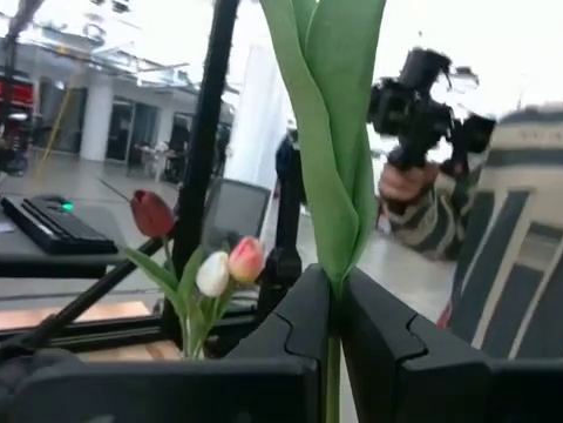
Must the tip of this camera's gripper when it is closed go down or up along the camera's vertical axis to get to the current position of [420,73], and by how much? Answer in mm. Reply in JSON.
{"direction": "up", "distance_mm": 222}

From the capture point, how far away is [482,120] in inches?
20.92

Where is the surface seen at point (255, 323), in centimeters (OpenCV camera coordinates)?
(-5.8, 25.0, 84.8)

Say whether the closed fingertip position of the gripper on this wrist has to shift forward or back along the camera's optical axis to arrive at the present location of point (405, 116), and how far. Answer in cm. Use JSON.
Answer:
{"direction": "forward", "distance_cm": 41.9}

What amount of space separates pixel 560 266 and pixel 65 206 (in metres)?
1.32

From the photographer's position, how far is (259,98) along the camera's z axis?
12.714 ft

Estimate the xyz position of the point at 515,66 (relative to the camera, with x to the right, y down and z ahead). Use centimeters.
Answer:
(219.3, -135.7, 344.0)

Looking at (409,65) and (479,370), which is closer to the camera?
(479,370)

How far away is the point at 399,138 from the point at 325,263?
49.0cm

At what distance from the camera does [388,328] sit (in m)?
0.07

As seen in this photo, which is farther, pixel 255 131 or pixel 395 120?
pixel 255 131

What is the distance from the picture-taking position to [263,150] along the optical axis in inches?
154.66

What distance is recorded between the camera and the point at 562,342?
1.712ft

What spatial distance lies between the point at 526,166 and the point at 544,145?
0.04 metres

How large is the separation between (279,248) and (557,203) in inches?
20.75

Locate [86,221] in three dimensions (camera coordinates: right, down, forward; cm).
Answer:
(-55.9, 2.9, 111.1)

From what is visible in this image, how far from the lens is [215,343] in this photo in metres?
0.78

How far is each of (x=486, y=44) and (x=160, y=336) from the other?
409.6cm

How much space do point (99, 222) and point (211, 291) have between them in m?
0.87

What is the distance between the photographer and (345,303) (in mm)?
87

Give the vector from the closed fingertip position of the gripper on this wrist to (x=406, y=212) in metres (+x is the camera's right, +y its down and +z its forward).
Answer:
(0.208, -0.019, 0.559)

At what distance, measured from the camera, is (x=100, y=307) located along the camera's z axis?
79.0 centimetres

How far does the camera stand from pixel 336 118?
9.4 cm

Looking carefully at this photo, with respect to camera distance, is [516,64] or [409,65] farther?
[516,64]

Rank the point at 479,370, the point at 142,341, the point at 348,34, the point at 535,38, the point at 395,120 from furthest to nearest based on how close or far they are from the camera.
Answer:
the point at 535,38, the point at 142,341, the point at 395,120, the point at 348,34, the point at 479,370

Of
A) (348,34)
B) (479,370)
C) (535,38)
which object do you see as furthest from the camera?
(535,38)

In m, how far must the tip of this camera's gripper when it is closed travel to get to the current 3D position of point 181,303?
0.33
